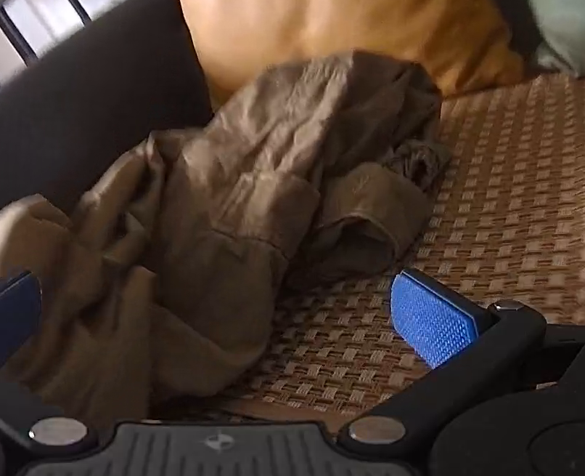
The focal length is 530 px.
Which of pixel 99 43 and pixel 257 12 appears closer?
pixel 257 12

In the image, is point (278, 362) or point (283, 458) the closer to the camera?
point (283, 458)

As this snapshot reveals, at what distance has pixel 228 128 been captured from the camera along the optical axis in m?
0.443

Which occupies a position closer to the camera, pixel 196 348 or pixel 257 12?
pixel 196 348

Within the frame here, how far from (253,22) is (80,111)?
28.5 cm

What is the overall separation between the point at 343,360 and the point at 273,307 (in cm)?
6.3

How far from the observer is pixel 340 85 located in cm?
40.3

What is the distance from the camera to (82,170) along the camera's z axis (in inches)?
26.34

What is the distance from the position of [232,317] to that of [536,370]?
274mm

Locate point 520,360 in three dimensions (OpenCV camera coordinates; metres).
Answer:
(0.037, 0.021, 0.083)

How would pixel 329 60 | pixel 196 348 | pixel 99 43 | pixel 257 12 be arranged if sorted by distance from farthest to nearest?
1. pixel 99 43
2. pixel 257 12
3. pixel 329 60
4. pixel 196 348

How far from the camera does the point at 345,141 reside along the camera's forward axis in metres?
0.400

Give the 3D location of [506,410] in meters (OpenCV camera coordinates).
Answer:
(0.028, 0.023, 0.065)

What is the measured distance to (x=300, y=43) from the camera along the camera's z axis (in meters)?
0.537

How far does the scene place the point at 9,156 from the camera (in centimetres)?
62.2

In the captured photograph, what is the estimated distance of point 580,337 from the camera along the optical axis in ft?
0.280

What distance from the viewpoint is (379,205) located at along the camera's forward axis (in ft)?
1.164

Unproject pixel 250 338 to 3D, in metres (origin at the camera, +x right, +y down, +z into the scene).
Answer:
(-0.025, 0.064, 0.347)

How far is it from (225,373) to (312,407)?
0.199 ft

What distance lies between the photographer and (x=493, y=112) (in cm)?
45.1

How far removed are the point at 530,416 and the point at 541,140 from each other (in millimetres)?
376

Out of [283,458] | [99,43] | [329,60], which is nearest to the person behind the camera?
[283,458]

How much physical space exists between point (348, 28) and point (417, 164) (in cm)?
17.7
